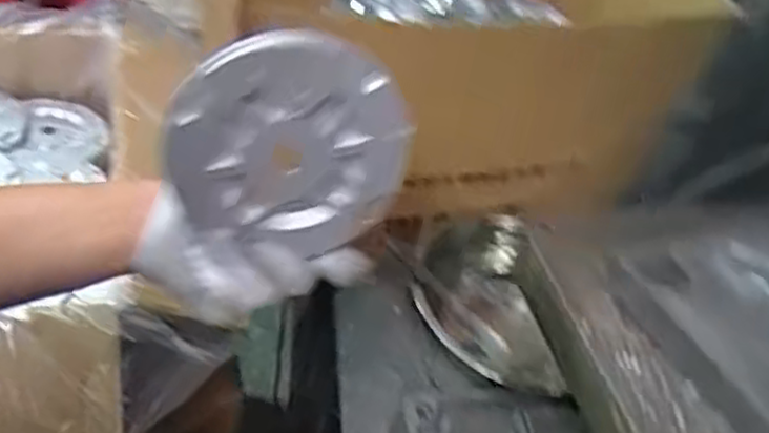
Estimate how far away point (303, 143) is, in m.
0.447
